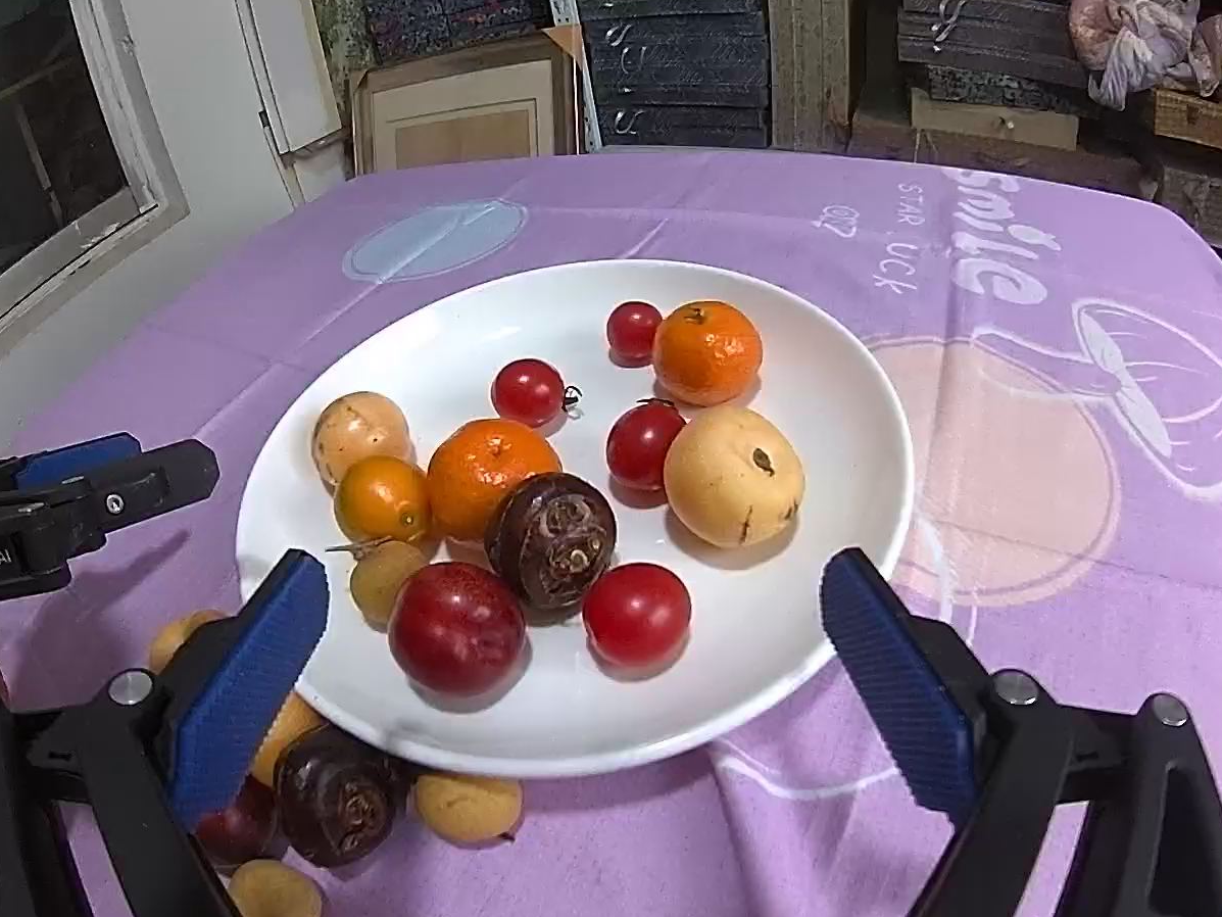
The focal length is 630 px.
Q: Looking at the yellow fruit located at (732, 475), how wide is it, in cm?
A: 5 centimetres.
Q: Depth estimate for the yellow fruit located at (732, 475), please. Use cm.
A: 19 centimetres.
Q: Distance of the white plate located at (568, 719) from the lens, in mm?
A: 163 millimetres.
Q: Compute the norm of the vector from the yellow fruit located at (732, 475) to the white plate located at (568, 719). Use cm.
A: 9 centimetres.
